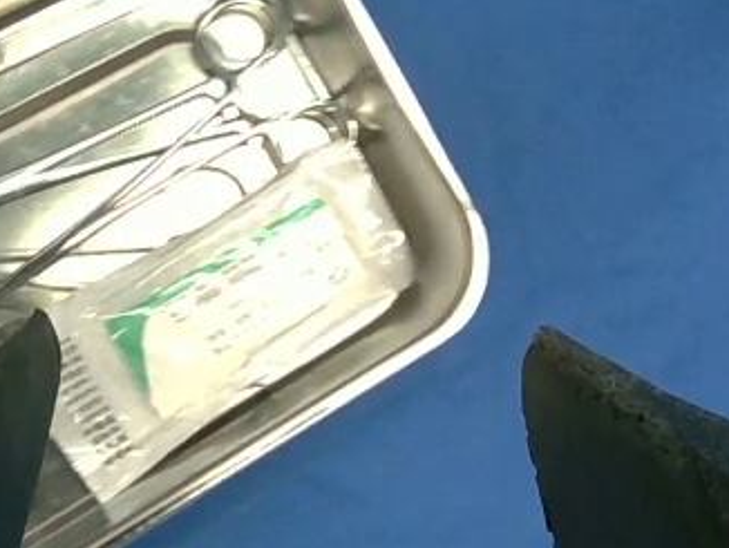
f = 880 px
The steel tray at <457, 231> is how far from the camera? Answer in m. 0.268
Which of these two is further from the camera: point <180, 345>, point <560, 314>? point <560, 314>
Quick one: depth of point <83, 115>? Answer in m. 0.272
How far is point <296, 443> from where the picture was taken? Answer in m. 0.289
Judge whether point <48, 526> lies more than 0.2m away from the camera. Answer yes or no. yes
